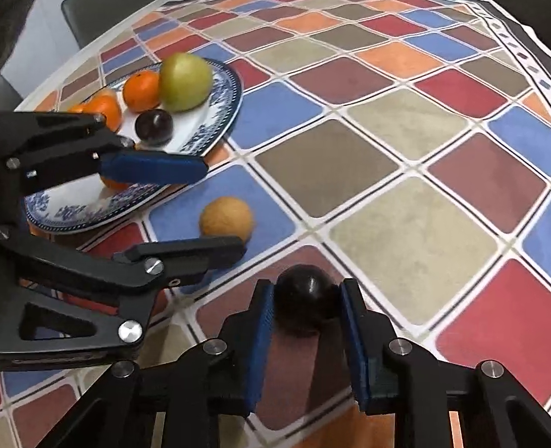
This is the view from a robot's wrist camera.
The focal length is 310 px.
The photo places the spot at (x=387, y=144) at a depth of 18.6 cm.
The spot at (x=136, y=101) appears at a camera distance of 23.8 cm.
In camera coordinates, the spot at (x=538, y=54) has a depth of 25.4 cm.
